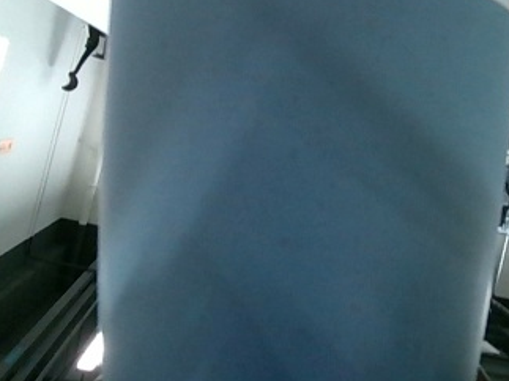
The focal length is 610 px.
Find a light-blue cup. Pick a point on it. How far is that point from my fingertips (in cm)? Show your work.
Where the fingertips would meet: pixel (305, 344), depth ~ 16.4 cm
Light-blue cup: pixel (309, 123), depth ~ 8.6 cm
Forward = object depth - fingertip depth = 8.6 - 16.4 = -7.8 cm
Right of the fingertips ~ 0.6 cm
Down from the fingertips ~ -6.1 cm
Straight-line distance = sqrt(forward**2 + right**2 + down**2) = sqrt((-7.8)**2 + 0.6**2 + (-6.1)**2) = 9.9 cm
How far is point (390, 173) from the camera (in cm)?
8.9
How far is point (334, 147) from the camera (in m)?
0.09
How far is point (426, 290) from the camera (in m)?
0.10
